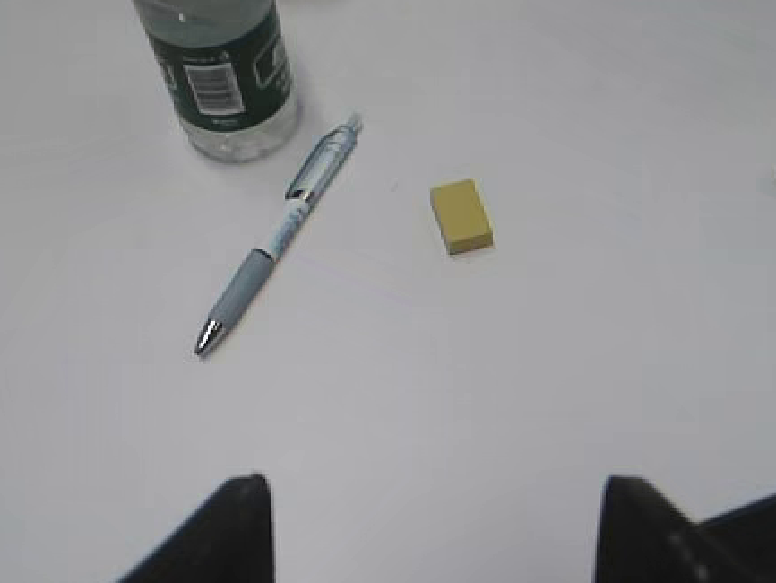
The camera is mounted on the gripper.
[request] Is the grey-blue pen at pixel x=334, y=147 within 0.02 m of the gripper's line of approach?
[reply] No
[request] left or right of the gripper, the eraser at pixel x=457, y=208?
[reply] Easy: right.
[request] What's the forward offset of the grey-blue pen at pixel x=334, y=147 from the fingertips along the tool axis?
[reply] Approx. 333 mm.
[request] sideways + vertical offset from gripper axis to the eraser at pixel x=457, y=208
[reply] You'd move 17 mm to the right and 32 mm down.
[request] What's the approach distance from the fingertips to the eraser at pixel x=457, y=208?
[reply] 294 mm ahead.
